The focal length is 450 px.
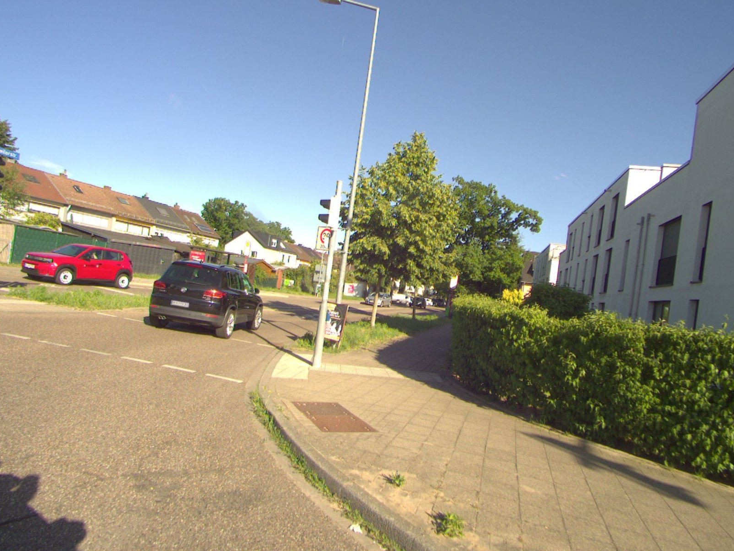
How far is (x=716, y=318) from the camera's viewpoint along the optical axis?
40.4 ft

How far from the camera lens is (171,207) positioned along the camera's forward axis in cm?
6082

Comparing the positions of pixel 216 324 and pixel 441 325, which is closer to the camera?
pixel 216 324

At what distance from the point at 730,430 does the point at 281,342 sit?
9.37m

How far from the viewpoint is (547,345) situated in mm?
5947

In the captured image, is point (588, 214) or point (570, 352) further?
point (588, 214)

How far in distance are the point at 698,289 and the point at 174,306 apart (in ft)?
48.0

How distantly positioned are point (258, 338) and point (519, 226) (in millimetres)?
44614

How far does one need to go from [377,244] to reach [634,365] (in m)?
11.4

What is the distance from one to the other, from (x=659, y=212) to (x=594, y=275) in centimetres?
1092

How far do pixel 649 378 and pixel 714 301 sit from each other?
9.69 metres

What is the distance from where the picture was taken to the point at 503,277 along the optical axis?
46.9m

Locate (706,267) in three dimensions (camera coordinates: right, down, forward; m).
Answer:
(9.94, -0.24, 13.33)

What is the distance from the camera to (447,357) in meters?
12.0

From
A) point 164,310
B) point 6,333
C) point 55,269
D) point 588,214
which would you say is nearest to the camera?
point 6,333

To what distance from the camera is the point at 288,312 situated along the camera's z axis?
2232 centimetres

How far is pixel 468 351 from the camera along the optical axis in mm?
7773

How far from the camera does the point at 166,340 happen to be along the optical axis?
924 centimetres

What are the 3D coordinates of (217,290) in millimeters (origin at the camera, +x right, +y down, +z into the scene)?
(-3287, 315, 9961)

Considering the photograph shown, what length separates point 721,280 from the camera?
1237 cm

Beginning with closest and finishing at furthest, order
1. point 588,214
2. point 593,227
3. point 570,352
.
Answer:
point 570,352 < point 593,227 < point 588,214

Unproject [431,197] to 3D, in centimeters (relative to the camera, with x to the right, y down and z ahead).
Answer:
(221, -254, 1547)

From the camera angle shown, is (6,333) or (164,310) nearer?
(6,333)
